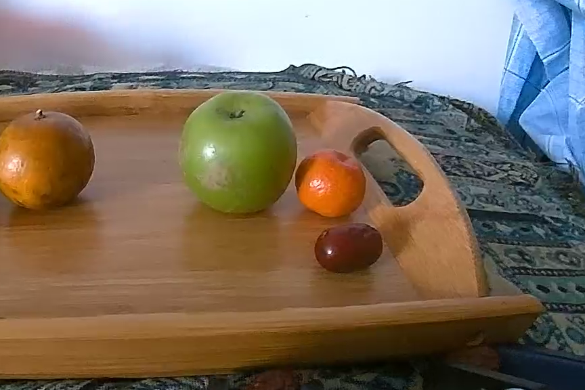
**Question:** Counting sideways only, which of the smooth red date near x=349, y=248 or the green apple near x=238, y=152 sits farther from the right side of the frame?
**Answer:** the green apple

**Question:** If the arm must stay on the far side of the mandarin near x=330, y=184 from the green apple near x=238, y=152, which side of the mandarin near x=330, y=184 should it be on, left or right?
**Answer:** right

